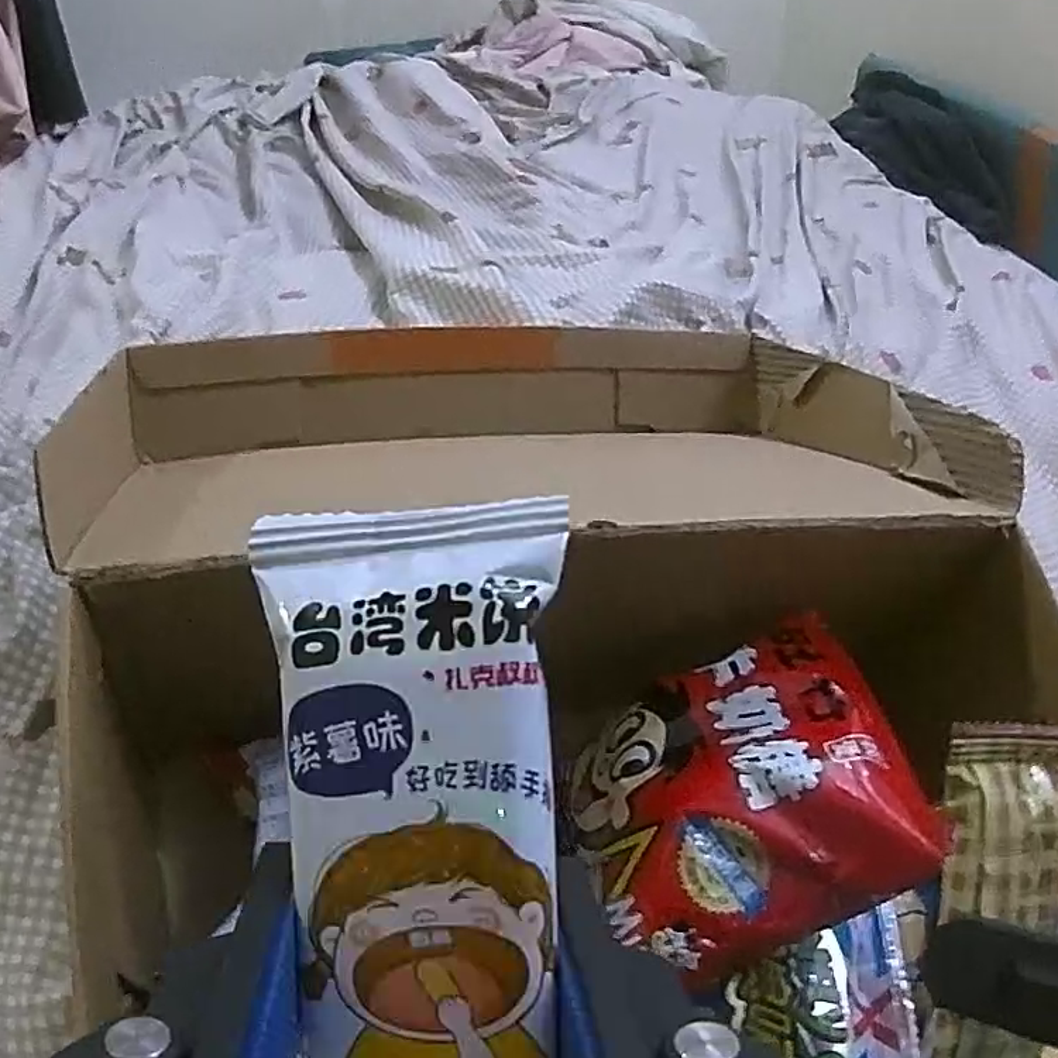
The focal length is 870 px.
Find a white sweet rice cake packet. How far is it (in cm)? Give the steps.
Position in the image: (421, 827)
Edge pixels: (290, 876), (556, 868)
Size in pixels = √((556 − 290)² + (876 − 868)²) = 266 px
Real size ≈ 3.1 cm
Depth = focal length × real size ÷ size in pixels = 870 × 3.1 ÷ 266 = 10.1 cm
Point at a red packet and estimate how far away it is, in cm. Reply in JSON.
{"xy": [780, 799], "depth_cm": 19.3}
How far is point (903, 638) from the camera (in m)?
0.283
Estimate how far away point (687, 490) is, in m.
0.242
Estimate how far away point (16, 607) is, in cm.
35.3
